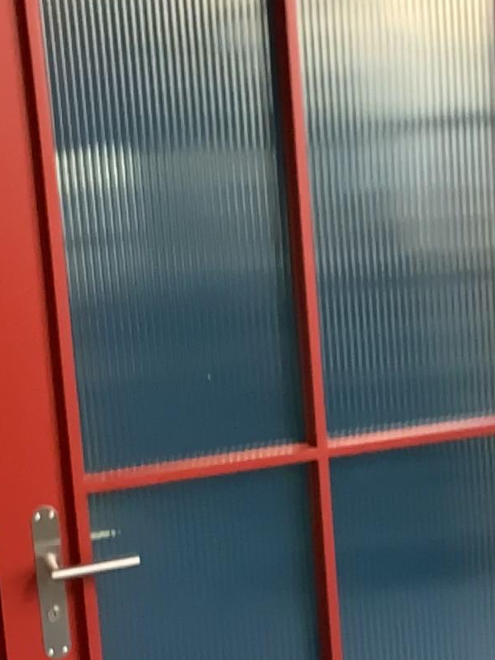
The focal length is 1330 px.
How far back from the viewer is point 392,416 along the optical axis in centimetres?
218

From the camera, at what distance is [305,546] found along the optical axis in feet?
6.92

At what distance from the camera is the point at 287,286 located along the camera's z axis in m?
2.06

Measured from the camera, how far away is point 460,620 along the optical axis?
2.18 metres

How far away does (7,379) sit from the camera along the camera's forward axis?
1919mm

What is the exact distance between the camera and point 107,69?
9.43 feet

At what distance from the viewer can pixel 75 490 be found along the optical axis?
6.38 ft

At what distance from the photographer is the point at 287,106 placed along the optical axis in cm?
203

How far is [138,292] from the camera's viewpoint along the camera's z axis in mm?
1986
